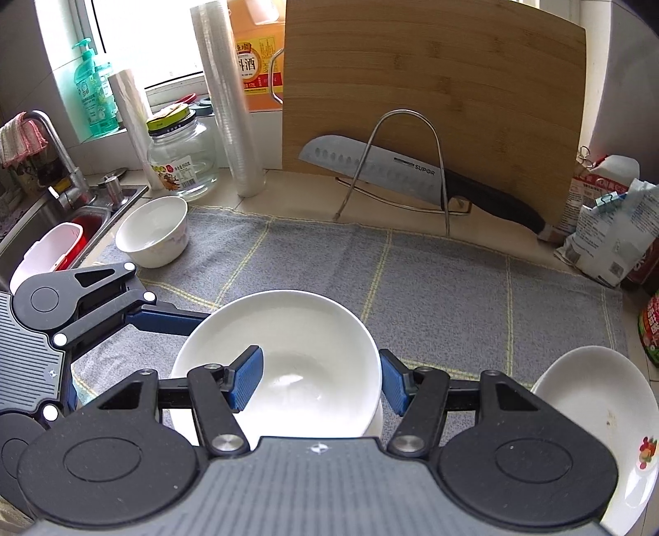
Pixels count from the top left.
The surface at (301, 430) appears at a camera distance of 0.143m.
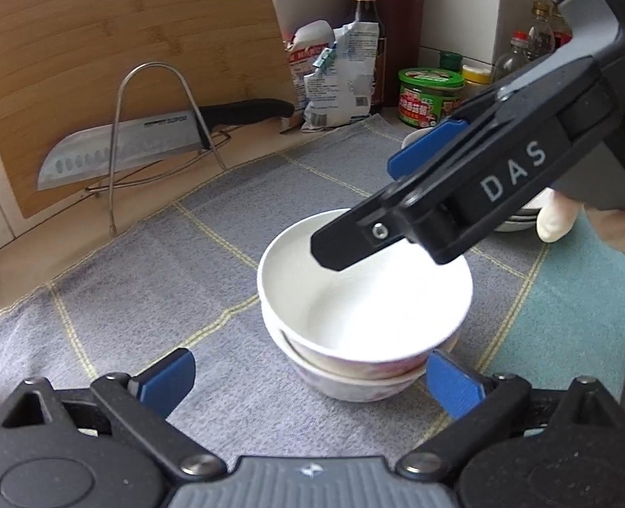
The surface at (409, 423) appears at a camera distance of 0.200m.
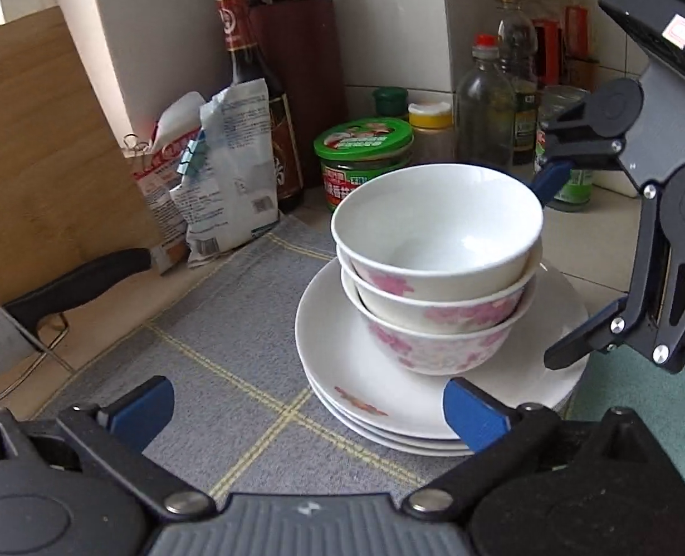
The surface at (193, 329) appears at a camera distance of 0.317m.
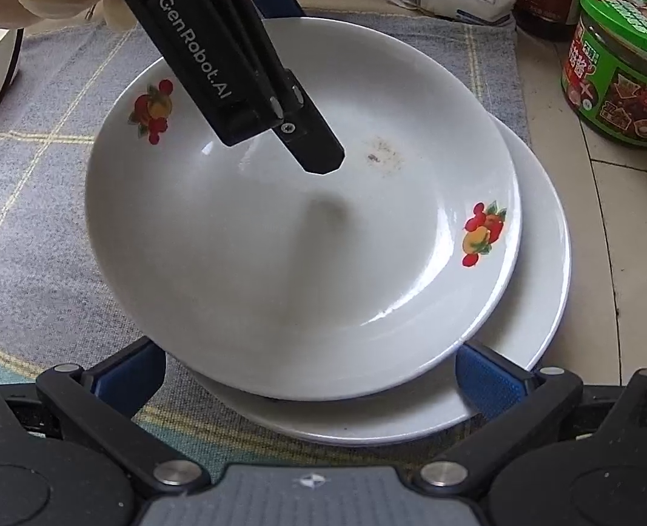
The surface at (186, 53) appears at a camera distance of 0.107m.
